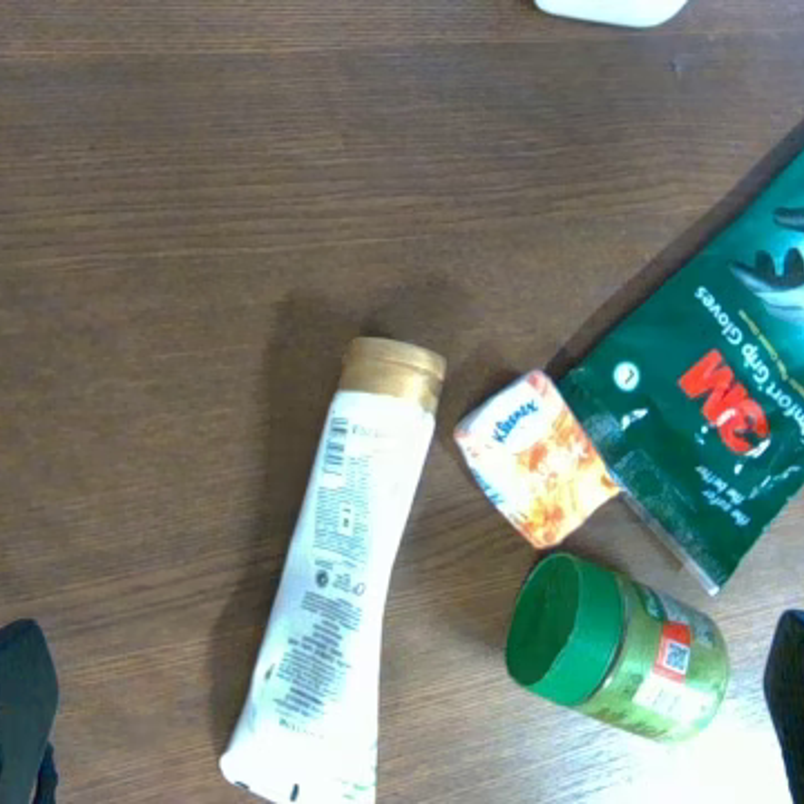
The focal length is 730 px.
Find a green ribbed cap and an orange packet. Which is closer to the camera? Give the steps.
Green ribbed cap: pixel (563, 635), depth ≈ 31.6 cm
Orange packet: pixel (530, 454), depth ≈ 35.2 cm
Depths: 31.6 < 35.2
Closer to the camera: green ribbed cap
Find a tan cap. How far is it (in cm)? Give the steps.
Location: (391, 367)
Opposite edges: (344, 358), (441, 383)
Size in the image = √((441 − 344)² + (383 − 358)²) = 100 px
Real size ≈ 4.6 cm
Distance from the camera = focal length × real size / size in the image = 730 × 4.6 / 100 = 33.6 cm
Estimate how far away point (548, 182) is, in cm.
40.0
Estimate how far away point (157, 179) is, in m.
0.349
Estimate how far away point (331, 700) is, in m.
0.305
